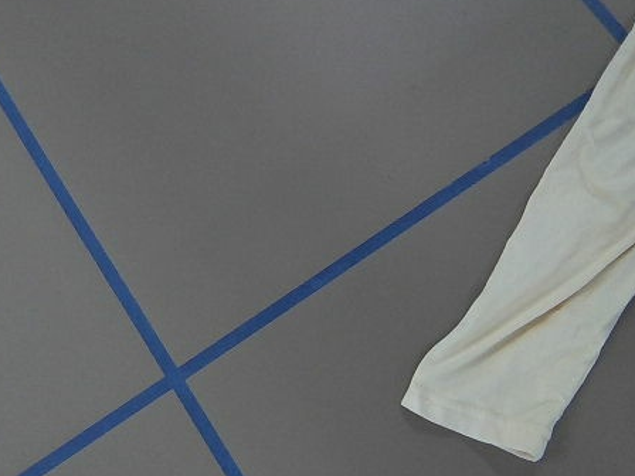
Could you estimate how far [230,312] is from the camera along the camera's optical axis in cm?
46.0

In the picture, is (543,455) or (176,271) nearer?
(543,455)

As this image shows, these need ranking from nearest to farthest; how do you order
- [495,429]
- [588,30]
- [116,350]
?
[495,429], [116,350], [588,30]

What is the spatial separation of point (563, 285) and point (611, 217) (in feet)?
0.190

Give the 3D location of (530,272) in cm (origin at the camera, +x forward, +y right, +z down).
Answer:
(44.6, 14.3, 2.3)

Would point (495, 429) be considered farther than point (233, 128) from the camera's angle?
No

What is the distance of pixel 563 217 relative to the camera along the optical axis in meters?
0.455

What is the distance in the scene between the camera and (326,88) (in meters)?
0.490

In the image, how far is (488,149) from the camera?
18.66 inches

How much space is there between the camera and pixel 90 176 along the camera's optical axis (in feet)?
1.595

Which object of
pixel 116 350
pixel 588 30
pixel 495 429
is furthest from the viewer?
pixel 588 30

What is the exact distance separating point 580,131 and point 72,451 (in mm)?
416

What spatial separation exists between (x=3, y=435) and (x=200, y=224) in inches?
7.95

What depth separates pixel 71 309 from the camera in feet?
1.530

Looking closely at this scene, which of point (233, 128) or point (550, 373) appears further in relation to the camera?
point (233, 128)

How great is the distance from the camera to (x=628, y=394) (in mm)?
434

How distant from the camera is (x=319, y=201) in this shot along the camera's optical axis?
1.551 feet

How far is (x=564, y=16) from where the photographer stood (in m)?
0.491

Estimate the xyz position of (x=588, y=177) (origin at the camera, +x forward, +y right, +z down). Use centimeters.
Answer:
(46.0, 18.6, -4.1)

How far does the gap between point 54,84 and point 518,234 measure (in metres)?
0.360

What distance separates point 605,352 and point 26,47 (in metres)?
0.479

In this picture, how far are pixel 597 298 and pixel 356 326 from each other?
160 millimetres

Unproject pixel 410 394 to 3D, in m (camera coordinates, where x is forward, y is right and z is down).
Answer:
(0.434, 0.061, 0.104)
